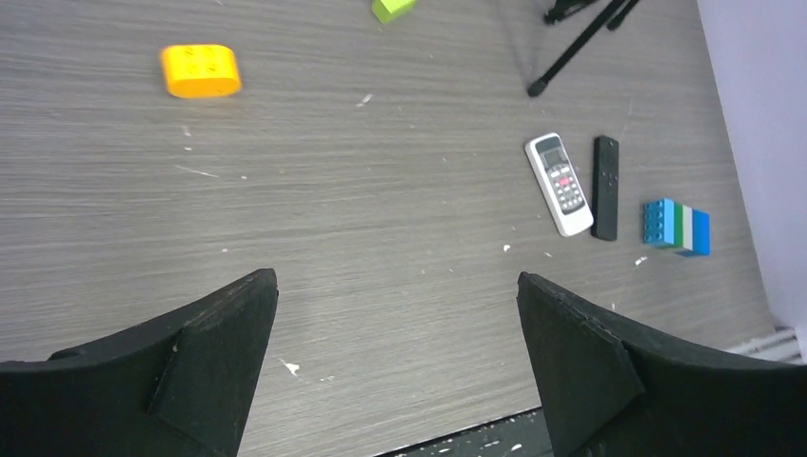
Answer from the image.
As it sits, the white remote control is 1.7 centimeters tall.
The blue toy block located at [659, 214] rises 3.3 centimeters from the table.
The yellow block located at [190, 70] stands 3.9 centimeters high.
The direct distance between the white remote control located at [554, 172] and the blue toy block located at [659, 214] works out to 18.6 centimeters.
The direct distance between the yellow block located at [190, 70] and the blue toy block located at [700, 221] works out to 68.5 centimeters.
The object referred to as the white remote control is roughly 13.3 centimeters long.
